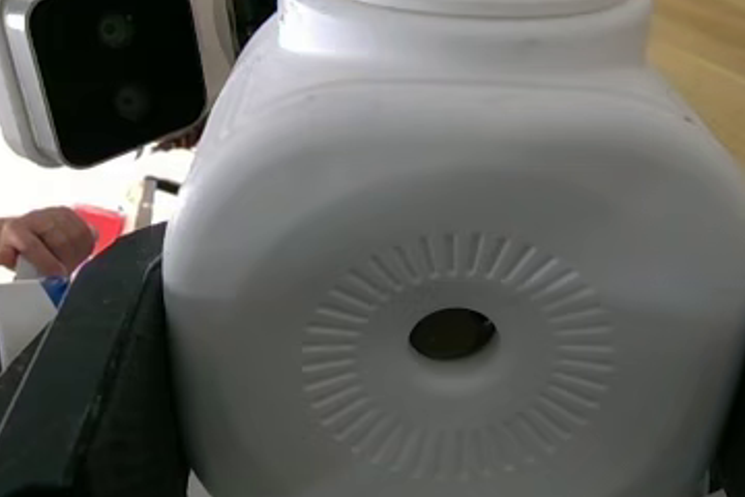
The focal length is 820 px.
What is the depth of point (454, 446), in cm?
8.2
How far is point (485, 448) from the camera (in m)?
0.08
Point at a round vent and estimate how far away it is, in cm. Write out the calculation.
Location: (456, 328)
Endpoints: (303, 356), (613, 356)
Size in pixels = 613 − 303 = 310 px
Real size ≈ 2.9 cm
Distance from the camera = focal length × real size ÷ size in pixels = 820 × 2.9 ÷ 310 = 7.7 cm
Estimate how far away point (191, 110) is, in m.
0.21
